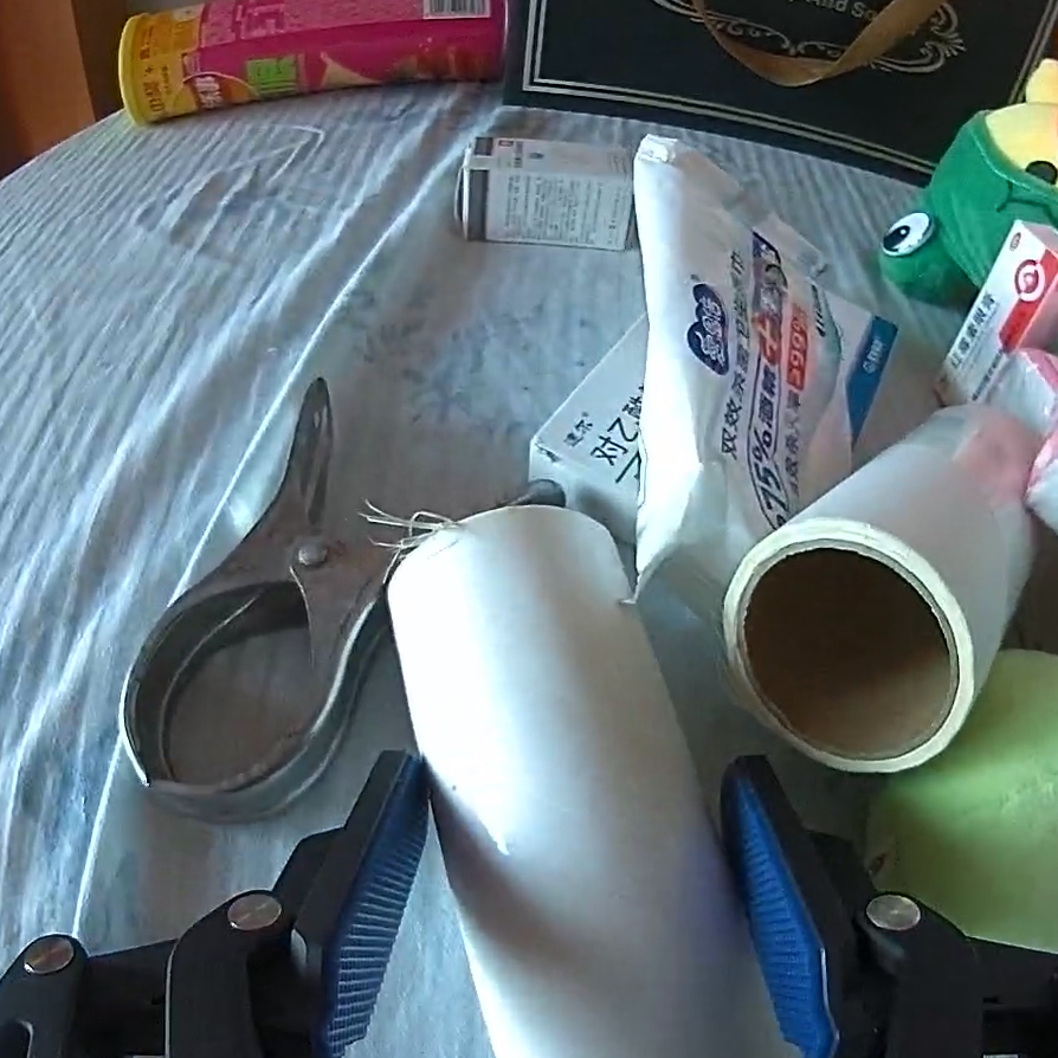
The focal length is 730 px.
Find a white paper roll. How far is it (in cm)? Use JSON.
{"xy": [580, 814], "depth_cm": 10.1}
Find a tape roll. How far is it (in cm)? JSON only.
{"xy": [864, 637], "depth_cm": 12.4}
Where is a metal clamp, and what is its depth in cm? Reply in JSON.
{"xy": [260, 649], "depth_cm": 14.9}
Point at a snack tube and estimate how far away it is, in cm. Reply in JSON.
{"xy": [320, 45], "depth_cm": 28.0}
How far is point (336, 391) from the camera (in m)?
0.191
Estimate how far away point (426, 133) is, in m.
0.292
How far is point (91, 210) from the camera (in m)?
0.250
